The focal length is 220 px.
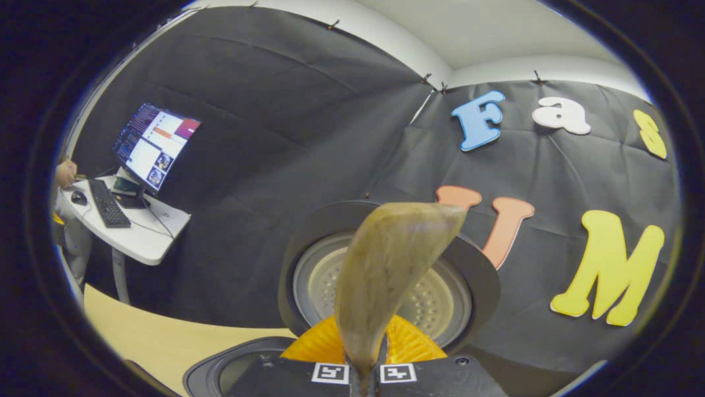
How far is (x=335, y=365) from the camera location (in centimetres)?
5.8

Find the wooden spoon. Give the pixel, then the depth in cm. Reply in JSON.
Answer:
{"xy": [383, 281], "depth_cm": 6.7}

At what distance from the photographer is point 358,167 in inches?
33.71

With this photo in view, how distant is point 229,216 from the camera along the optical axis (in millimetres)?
664

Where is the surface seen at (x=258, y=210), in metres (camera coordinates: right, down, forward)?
(-0.338, 0.043, 0.708)

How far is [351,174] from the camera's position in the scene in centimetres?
84.1

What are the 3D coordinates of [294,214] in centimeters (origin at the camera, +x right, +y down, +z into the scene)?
(-21.2, 6.3, 75.5)

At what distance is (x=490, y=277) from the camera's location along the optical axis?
0.103 metres

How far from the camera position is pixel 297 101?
75.8cm

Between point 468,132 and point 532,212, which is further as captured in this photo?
point 468,132

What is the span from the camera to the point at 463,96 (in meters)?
0.832

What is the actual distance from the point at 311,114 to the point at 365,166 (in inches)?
13.38

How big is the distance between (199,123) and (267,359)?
921mm

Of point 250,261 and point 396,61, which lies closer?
point 250,261

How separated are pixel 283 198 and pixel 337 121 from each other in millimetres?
418

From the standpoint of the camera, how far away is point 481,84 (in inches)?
31.96

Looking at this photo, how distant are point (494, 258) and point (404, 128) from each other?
762 millimetres

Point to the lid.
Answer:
(433,301)

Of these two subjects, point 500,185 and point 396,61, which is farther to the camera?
point 396,61
